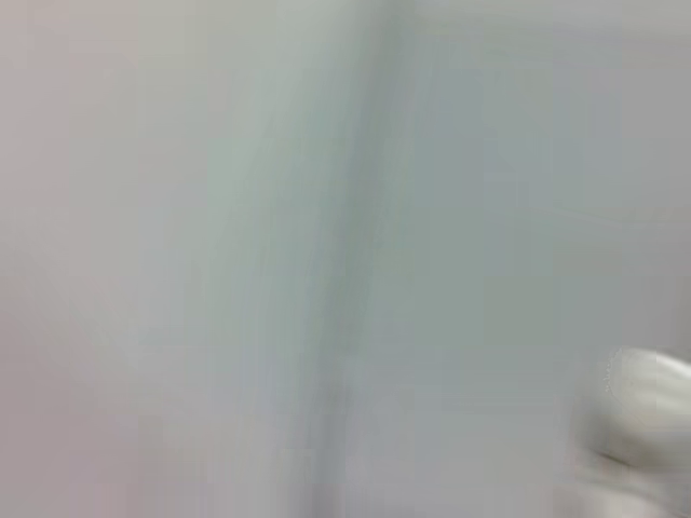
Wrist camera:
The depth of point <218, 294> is 54.3 cm.
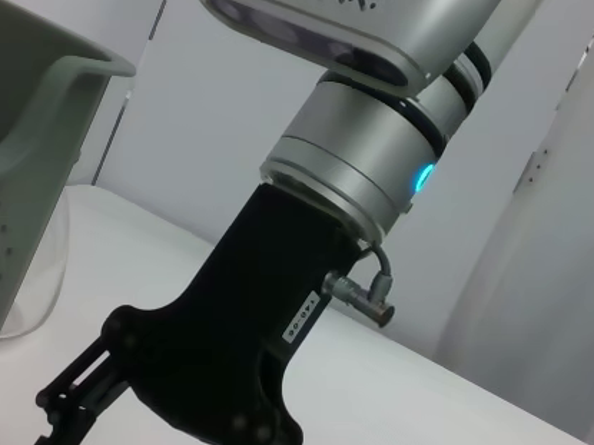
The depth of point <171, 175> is 89.5 cm.
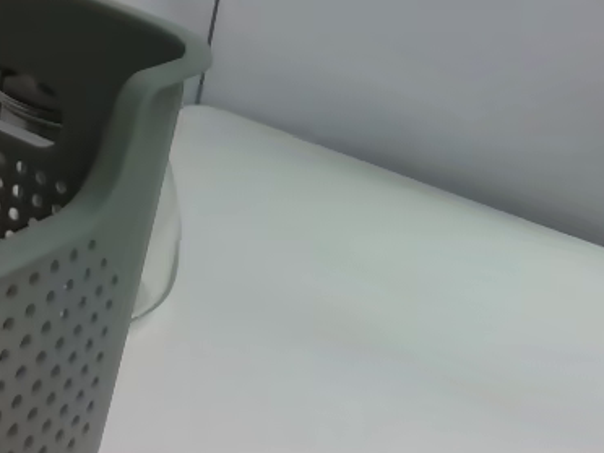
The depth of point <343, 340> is 57.2 cm.
